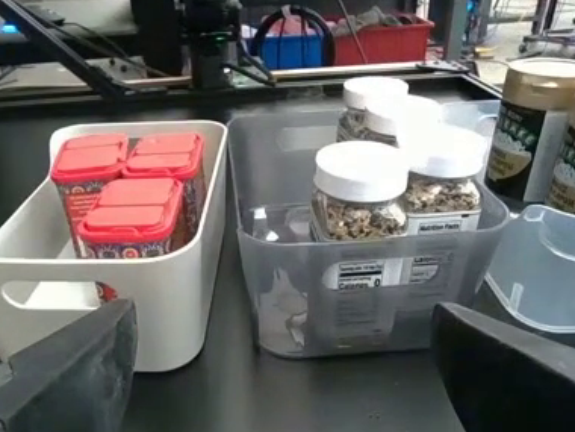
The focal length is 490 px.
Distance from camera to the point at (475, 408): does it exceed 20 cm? nope
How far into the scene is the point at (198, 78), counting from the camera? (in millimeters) 717 mm
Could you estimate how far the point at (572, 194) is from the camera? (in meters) 0.348 m
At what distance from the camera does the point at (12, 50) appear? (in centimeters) 109.3 cm
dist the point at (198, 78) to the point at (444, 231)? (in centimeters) 54.9 cm
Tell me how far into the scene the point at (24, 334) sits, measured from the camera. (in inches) 9.6 in
